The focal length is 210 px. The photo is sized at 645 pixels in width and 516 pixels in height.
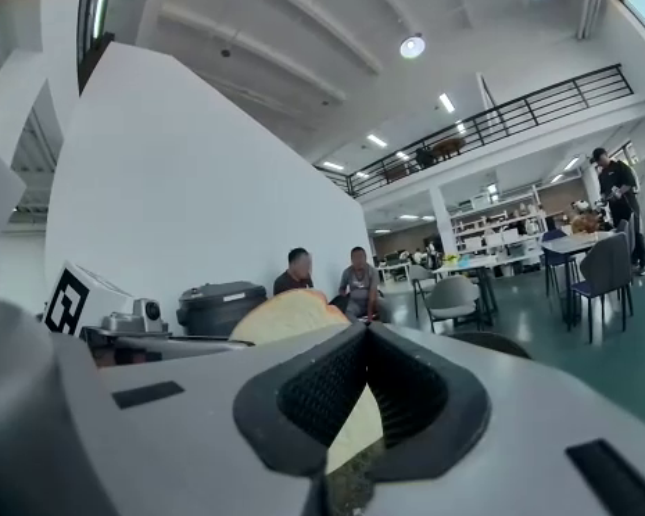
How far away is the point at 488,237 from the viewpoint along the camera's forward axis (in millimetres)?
3486

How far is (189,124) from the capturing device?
67.96 inches

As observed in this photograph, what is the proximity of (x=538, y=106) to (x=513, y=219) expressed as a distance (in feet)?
8.523

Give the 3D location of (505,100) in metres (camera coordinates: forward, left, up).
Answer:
(2.764, -4.077, 3.519)

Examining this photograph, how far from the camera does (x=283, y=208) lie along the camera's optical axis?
246.2 centimetres

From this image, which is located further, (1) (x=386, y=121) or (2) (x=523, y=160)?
(1) (x=386, y=121)

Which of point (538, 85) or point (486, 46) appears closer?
point (538, 85)

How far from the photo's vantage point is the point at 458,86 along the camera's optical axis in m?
3.868

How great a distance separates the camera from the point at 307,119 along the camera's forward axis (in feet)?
20.143

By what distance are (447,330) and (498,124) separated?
4492 millimetres

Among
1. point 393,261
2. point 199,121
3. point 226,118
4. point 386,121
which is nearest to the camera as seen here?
point 199,121

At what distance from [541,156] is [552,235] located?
2.450m

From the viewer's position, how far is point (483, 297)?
1.980 meters

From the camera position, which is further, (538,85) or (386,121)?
(386,121)

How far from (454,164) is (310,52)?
14.907ft

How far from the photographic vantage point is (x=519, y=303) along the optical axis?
2.047m

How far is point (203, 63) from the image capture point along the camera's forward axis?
3586 mm

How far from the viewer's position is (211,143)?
6.256 feet

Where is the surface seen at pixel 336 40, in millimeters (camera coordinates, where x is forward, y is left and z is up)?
(3450, -51, 5133)

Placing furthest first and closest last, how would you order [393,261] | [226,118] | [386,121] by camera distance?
[393,261] → [386,121] → [226,118]

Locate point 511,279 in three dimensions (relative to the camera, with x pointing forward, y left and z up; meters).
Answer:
(3.082, -3.563, -0.576)

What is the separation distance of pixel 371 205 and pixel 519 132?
3948 mm

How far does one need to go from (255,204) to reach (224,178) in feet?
1.385
